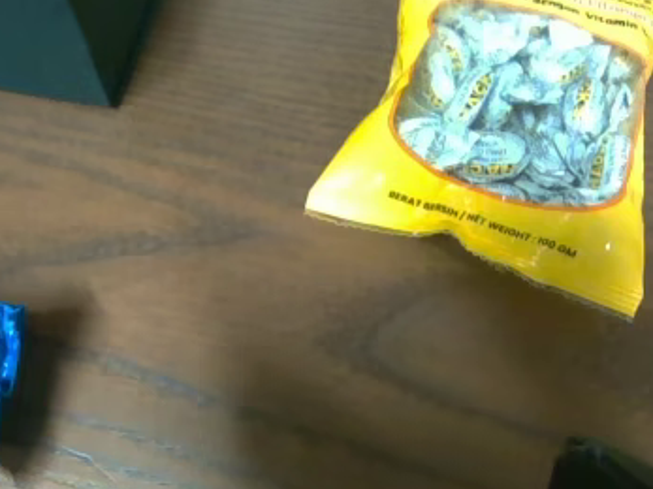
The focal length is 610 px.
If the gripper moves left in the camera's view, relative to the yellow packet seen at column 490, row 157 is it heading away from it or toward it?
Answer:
away from it
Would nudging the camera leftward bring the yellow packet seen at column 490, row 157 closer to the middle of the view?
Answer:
no
